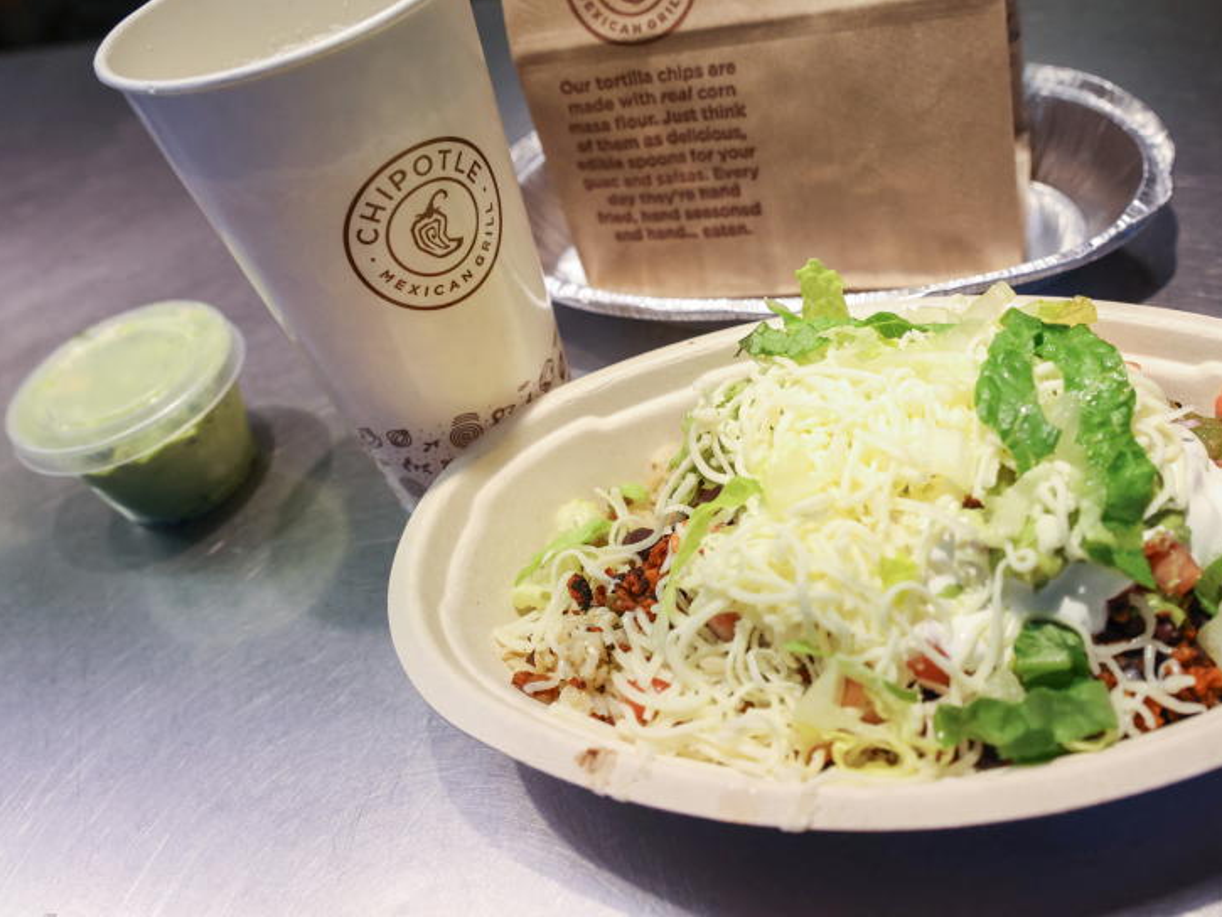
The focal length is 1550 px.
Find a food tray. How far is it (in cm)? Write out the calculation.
Pixel: (1062, 201)
Opposite edges: (546, 272), (1168, 160)
Size in the image = sqrt((1168 - 546)^2 + (272 - 160)^2) = 632 px
Real size ≈ 19.3 cm
Depth = focal length * real size / size in the image = 1550 * 19.3 / 632 = 47.3 cm
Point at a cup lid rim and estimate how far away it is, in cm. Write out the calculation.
Pixel: (142, 418)
Opposite edges: (12, 449), (245, 339)
Size in the image = sqrt((245 - 12)^2 + (449 - 339)^2) = 258 px
Real size ≈ 6.9 cm
Depth = focal length * real size / size in the image = 1550 * 6.9 / 258 = 41.5 cm
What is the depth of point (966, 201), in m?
0.420
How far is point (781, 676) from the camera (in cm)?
32.5
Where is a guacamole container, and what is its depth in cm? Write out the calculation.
Pixel: (142, 412)
Opposite edges: (5, 420), (245, 407)
Size in the image = sqrt((245 - 5)^2 + (420 - 407)^2) = 240 px
Real size ≈ 6.6 cm
Depth = focal length * real size / size in the image = 1550 * 6.6 / 240 = 42.6 cm
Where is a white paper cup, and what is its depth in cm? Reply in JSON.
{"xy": [358, 174], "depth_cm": 33.1}
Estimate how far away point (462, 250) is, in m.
0.353
